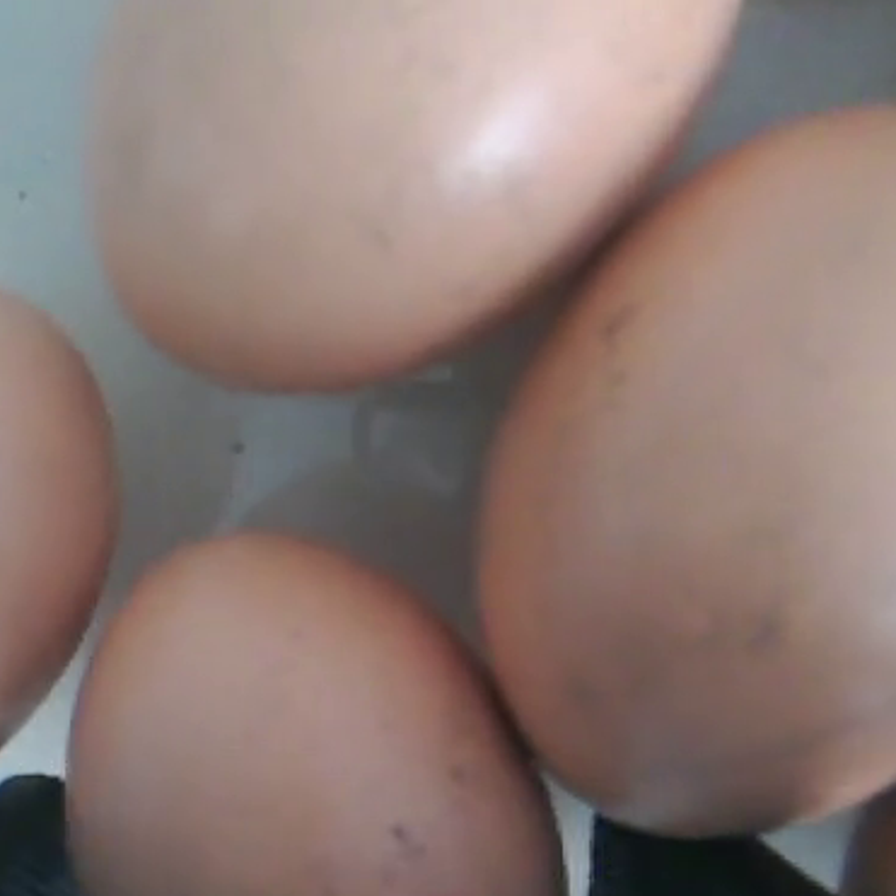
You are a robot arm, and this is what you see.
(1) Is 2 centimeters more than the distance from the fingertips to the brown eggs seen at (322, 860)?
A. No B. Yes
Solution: A
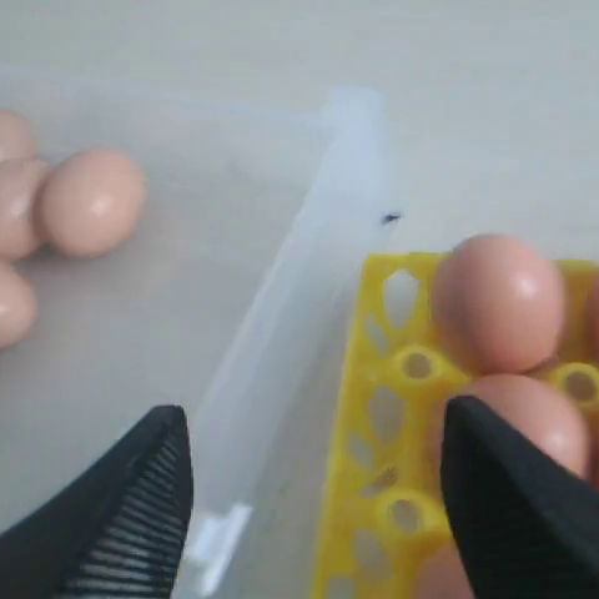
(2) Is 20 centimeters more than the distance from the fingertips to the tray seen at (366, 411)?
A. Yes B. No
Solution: A
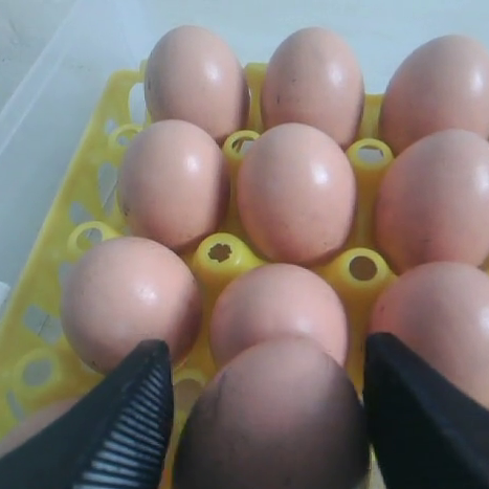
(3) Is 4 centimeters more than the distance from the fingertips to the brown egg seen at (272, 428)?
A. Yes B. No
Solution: A
